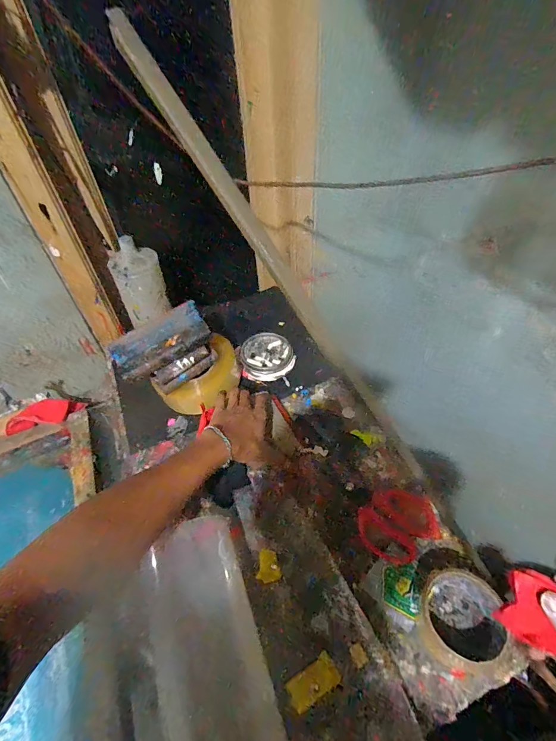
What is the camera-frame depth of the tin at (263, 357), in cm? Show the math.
Opposite edges: (238, 357), (296, 357)
Actual size across the line of sight ≈ 11.6 cm
Size in the image = 296 - 238 = 58 px
Focal length ≈ 360 px
Distance = focal length · actual size / size in the image = 360 · 11.6 / 58 = 72.0 cm
